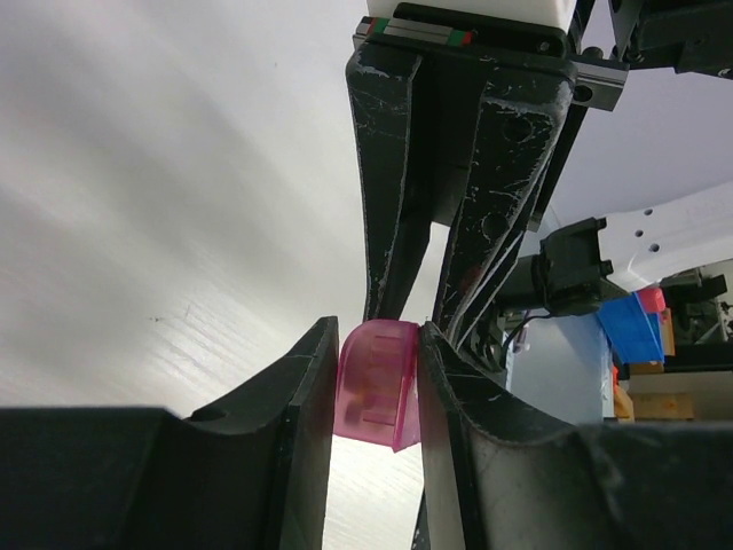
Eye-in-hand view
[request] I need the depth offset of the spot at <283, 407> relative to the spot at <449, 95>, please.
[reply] -5.7cm
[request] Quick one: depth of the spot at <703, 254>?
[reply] 37.6cm
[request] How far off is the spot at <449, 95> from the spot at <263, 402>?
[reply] 10.4cm
